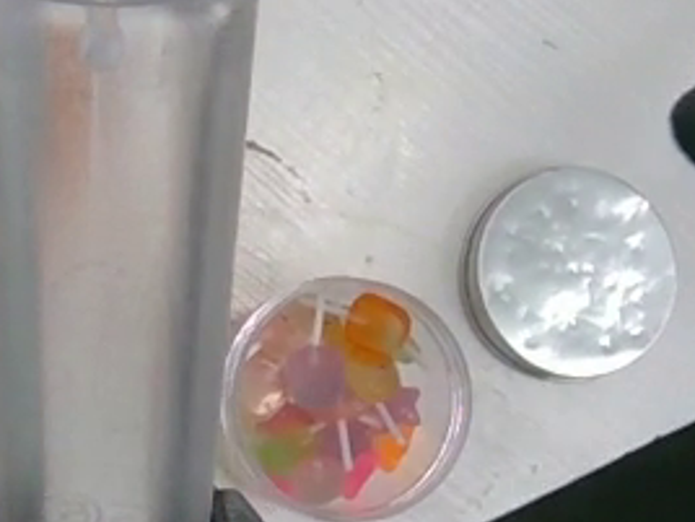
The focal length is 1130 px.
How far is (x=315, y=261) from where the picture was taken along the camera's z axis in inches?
17.78

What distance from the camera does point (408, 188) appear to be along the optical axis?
467 mm

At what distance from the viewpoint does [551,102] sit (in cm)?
49.0

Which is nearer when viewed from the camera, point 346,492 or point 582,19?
point 346,492

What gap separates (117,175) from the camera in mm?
100

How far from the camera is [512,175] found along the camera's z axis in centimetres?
48.1

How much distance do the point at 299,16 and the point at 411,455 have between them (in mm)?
179

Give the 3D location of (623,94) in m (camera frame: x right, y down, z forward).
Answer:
(0.109, -0.066, 0.500)

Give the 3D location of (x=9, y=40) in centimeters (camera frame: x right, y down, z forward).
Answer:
(-2.9, -1.9, 9.4)

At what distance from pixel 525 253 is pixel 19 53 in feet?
1.289

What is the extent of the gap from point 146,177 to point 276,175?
352 millimetres

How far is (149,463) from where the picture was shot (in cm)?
11.4

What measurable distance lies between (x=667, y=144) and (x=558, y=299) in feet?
0.269

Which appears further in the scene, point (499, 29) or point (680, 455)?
point (499, 29)

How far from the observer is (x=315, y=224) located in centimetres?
45.3

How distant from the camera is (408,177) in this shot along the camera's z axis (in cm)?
46.8

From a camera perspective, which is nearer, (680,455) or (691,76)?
(680,455)
